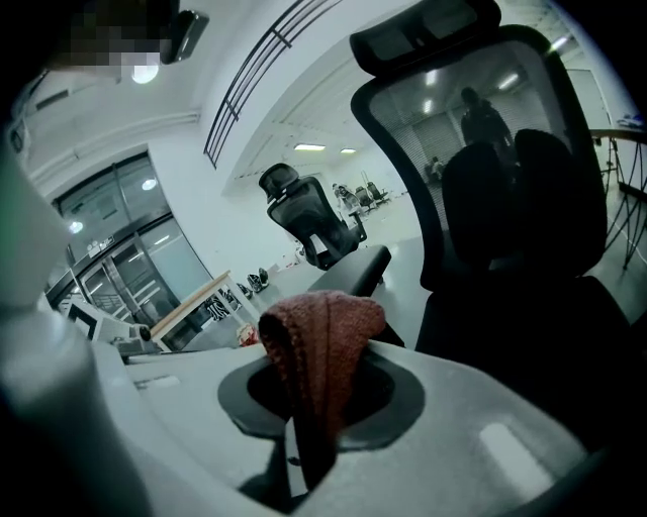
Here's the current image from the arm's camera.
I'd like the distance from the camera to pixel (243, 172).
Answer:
284.5 cm
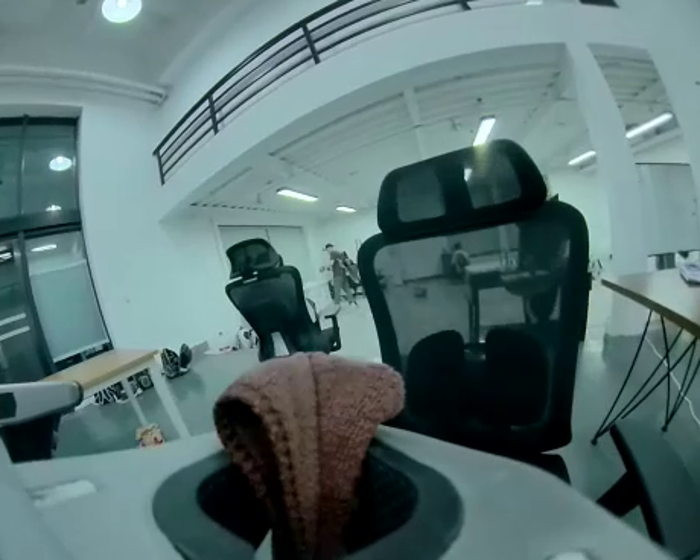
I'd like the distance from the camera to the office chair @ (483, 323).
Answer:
44.6 cm
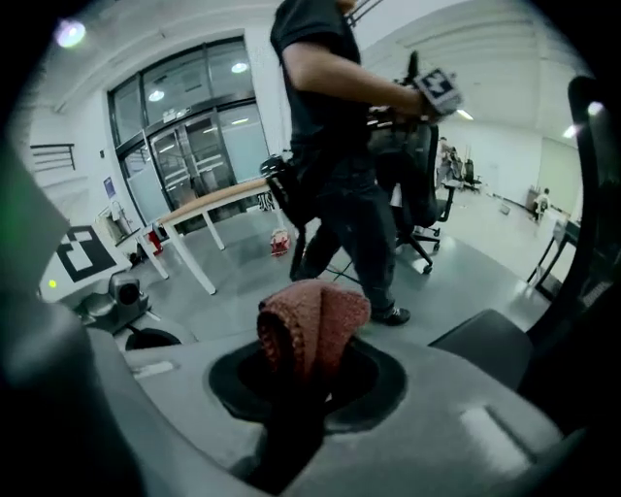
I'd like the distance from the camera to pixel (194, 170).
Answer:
236.5 cm
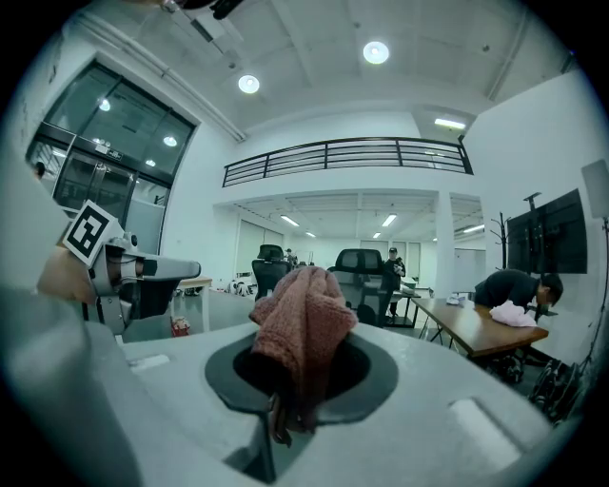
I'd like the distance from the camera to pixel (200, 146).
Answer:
270.8 cm
